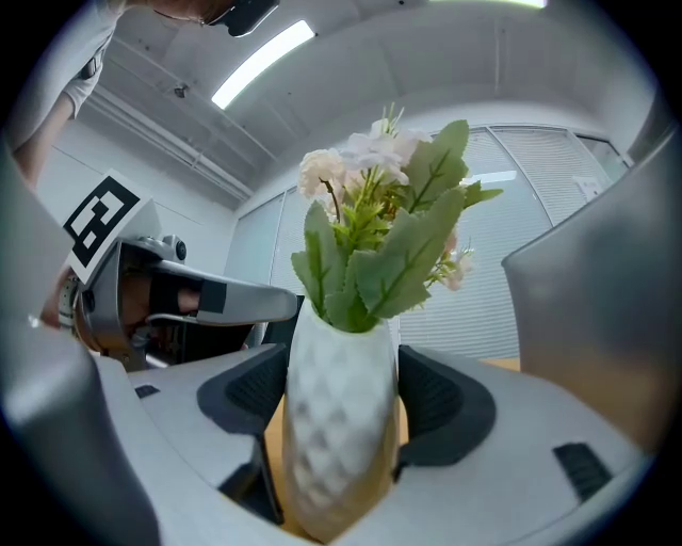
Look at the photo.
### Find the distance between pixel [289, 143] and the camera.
approx. 2.239 meters

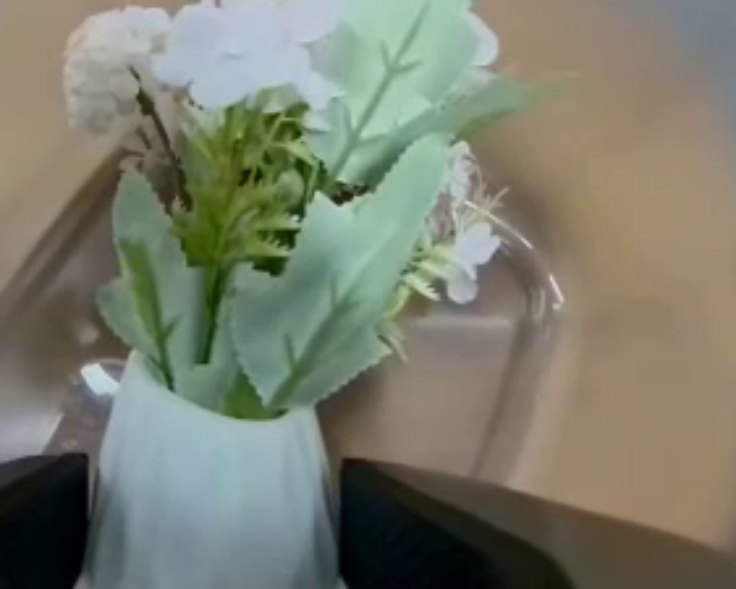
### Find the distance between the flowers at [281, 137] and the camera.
approx. 0.078 meters

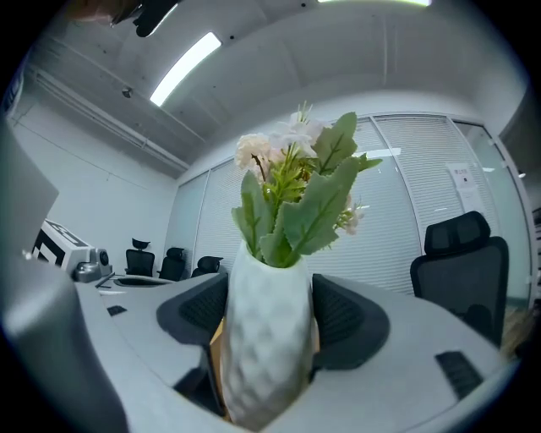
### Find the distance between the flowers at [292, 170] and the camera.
approx. 0.087 meters

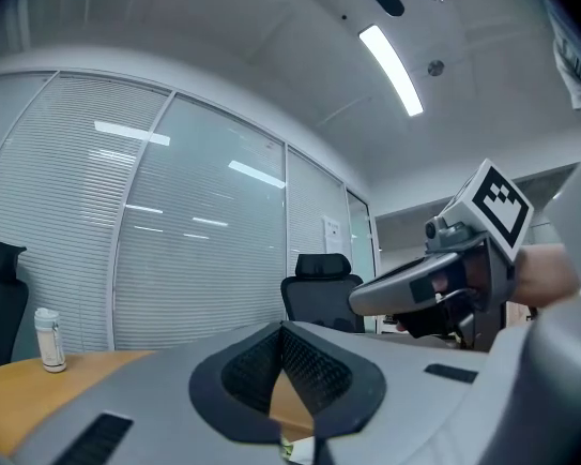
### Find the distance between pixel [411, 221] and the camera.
approx. 3.928 meters

